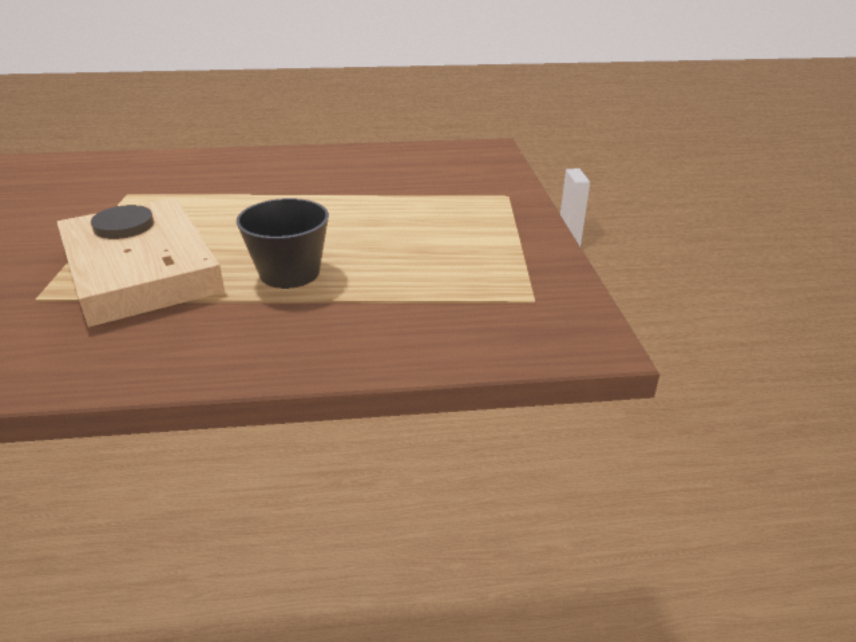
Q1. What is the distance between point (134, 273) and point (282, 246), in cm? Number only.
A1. 12.8

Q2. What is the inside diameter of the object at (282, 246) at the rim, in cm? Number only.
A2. 7.5

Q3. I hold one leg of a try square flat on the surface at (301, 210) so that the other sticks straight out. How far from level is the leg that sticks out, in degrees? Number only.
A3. 13

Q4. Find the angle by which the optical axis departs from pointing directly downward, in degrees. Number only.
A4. 56

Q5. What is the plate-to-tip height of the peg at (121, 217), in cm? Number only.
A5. 0.9

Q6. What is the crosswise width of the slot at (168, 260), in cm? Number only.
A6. 0.8

